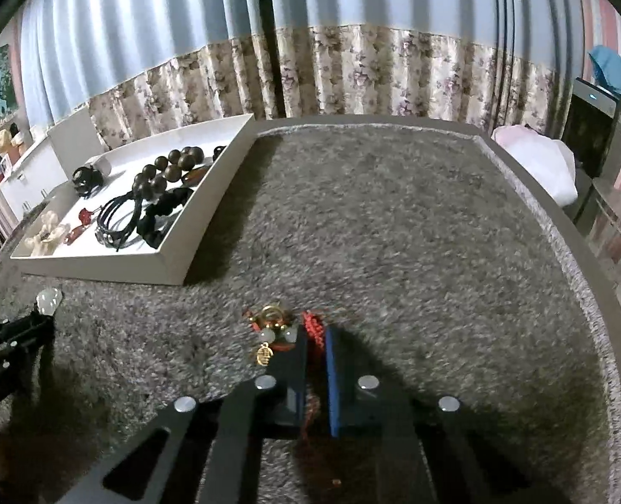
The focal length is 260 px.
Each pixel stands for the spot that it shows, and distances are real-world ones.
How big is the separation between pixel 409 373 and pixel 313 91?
4.702 feet

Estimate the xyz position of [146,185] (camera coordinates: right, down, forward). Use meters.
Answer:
(-0.174, -0.073, 0.233)

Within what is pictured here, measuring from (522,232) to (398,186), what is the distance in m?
0.117

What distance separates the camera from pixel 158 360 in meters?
0.122

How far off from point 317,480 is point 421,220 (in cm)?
17.7

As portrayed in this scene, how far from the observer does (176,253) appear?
15.1cm

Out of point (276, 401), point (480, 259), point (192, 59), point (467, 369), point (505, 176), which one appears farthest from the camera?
point (192, 59)

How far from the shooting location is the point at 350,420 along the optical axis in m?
0.063

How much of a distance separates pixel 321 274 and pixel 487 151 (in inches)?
11.07

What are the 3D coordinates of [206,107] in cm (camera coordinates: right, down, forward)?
(-59.8, -84.1, 125.9)

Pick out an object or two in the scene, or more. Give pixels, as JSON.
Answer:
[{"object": "gold-charm bracelet", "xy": [271, 329]}]

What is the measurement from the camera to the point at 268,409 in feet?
0.224

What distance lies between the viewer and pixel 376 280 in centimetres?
14.9

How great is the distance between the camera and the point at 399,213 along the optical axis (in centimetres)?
18.9

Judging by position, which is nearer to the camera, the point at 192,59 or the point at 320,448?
the point at 320,448

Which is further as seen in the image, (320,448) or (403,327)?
(403,327)

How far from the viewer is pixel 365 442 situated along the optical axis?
89 millimetres

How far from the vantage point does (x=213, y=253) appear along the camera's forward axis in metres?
0.177
